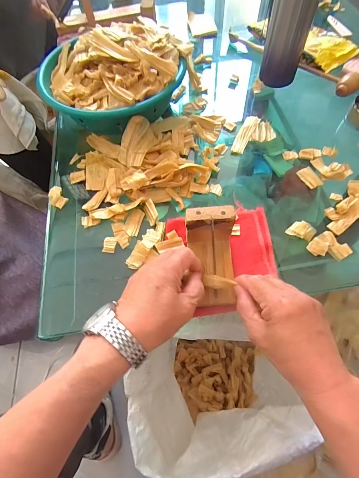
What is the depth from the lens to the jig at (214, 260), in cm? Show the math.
Opposite edges: (210, 207), (210, 306)
Real size across the view ≈ 12.5 cm
Size in pixels = 306 − 207 = 99 px
Focal length ≈ 260 px
Distance from the camera = focal length × real size / size in pixels = 260 × 12.5 / 99 = 32.8 cm
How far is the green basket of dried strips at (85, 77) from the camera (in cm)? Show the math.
Opposite edges: (38, 75), (184, 75)
Real size across the view ≈ 27.5 cm
Size in pixels = 184 − 38 = 146 px
Distance from the camera = focal length × real size / size in pixels = 260 × 27.5 / 146 = 49.0 cm
